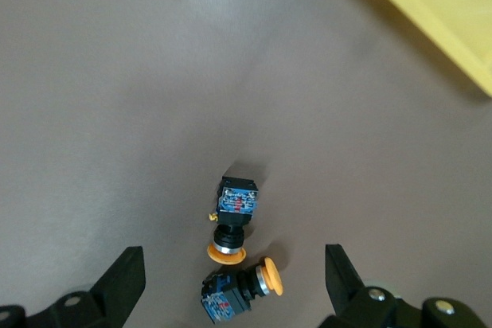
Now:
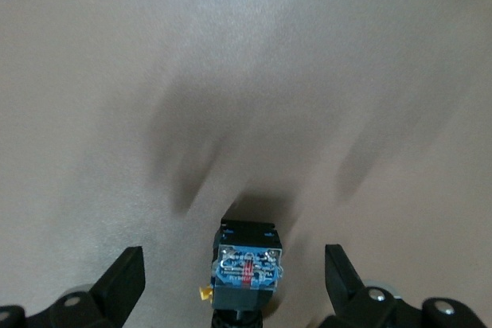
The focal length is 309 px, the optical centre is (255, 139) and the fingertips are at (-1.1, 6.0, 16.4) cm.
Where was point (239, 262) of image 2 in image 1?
[234, 197]
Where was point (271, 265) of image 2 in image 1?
[251, 200]
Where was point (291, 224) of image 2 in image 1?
[264, 180]
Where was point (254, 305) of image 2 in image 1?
[241, 222]
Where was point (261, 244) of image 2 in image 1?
[246, 188]
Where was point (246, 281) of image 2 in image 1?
[237, 208]
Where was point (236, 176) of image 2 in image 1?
[232, 150]
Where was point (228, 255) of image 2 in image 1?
[228, 193]
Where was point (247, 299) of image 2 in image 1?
[237, 219]
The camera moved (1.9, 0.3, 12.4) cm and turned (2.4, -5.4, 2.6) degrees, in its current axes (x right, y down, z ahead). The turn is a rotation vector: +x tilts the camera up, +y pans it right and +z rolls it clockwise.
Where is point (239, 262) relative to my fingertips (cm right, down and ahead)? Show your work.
In image 1: (234, 197)
Lens distortion: small
Corrected for the turn = (234, 197) rotated by (-2.4, 5.4, -2.6) degrees = (266, 211)
Disparity in y = 211 − 262 = -51 px
Pixels from centre = 211 − 139 = 72 px
Depth = (focal length × move down − pixels from centre × move ahead) / disparity = (309 × 0.3 − 72 × 12.4) / (-51) = (92.7 − 892.8) / (-51) = -800.1 / (-51) = 15.7 cm
Right of the camera = (x − centre x) × depth / focal length = (239 − 255) × 15.7 / 309 = -0.8 cm
Down from the camera = (y − centre y) × depth / focal length = (262 − 139) × 15.7 / 309 = 6.2 cm
Offset = (right, down, depth) − fingertips = (-0.8, 6.2, 15.7) − (-1.1, 6.0, 16.4) = (0.3, 0.2, -0.7) cm
Would closing now pinch that exact spot? yes
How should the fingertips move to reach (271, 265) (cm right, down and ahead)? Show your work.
In image 1: (251, 200)
Lens distortion: small
Corrected for the turn = (251, 200) rotated by (-2.4, 5.4, -2.6) degrees = (283, 213)
Disparity in y = 213 − 265 = -52 px
Pixels from centre = 213 − 139 = 74 px
Depth = (focal length × move down − pixels from centre × move ahead) / disparity = (309 × 0.3 − 74 × 12.4) / (-52) = (92.7 − 917.6) / (-52) = -824.9 / (-52) = 15.9 cm
Right of the camera = (x − centre x) × depth / focal length = (271 − 255) × 15.9 / 309 = 0.8 cm
Down from the camera = (y − centre y) × depth / focal length = (265 − 139) × 15.9 / 309 = 6.5 cm
Offset = (right, down, depth) − fingertips = (0.8, 6.5, 15.9) − (-1.1, 6.0, 16.4) = (1.9, 0.5, -0.5) cm
Would closing now pinch that exact spot? yes
